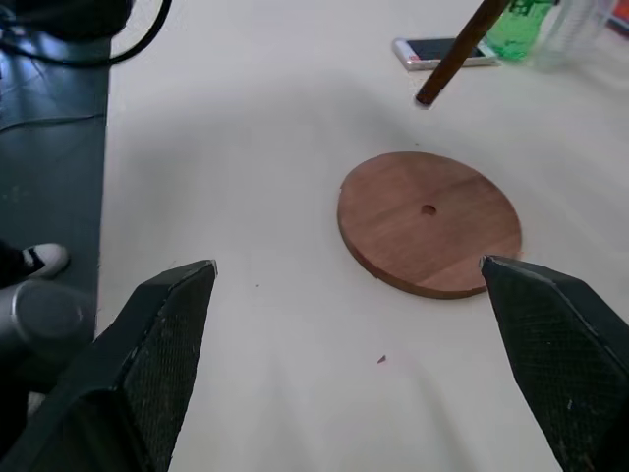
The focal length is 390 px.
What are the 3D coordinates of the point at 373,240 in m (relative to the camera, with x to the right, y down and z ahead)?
(0.045, 0.003, 0.267)

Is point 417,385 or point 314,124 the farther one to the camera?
point 314,124

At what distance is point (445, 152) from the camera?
0.360 metres

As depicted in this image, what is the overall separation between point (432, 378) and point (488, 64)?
1.410 feet

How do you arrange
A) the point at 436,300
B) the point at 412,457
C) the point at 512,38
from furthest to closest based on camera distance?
the point at 512,38 > the point at 436,300 > the point at 412,457

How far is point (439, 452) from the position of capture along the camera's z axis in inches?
7.35

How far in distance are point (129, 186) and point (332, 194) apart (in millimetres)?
160

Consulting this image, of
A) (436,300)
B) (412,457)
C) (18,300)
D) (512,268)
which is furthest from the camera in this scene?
(18,300)

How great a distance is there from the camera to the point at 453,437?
0.191 meters

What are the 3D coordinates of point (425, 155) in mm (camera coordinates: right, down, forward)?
(100, -69, 333)

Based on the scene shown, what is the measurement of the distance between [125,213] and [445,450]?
0.832 ft

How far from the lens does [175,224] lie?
0.279 meters

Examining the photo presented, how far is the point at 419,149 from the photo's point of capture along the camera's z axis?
0.359m

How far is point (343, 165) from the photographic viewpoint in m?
0.334

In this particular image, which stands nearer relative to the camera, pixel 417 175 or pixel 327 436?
pixel 327 436

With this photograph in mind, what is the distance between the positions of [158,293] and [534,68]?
57.5cm

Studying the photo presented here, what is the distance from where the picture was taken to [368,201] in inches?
11.49

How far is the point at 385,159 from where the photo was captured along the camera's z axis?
0.326m

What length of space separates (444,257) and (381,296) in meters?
0.053

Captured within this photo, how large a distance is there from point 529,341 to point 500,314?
14 mm

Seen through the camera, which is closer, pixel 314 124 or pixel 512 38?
pixel 314 124

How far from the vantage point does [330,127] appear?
370 millimetres

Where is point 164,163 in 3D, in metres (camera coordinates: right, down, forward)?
(-0.120, -0.060, 0.321)
